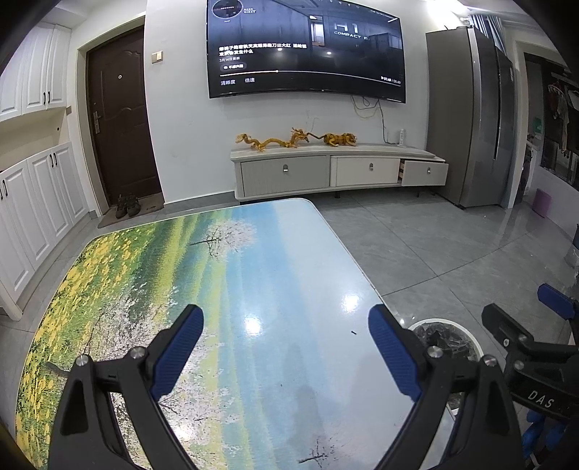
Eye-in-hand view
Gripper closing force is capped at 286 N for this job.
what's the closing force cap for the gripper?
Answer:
The closing force is capped at 286 N.
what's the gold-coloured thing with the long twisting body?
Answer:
It's a dragon-shaped ornament.
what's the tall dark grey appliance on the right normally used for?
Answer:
keeping food cold
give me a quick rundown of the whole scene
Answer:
It's an indoor living area with a shiny printed table in front, showing yellow flowers, blossom branches and blue water. Behind it are a low cabinet, a wall-mounted screen, a dark door and a tall fridge, with white cupboards on the left. Black gripper parts show along the bottom and right edges.
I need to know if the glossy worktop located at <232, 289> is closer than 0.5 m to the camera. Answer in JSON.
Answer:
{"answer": true}
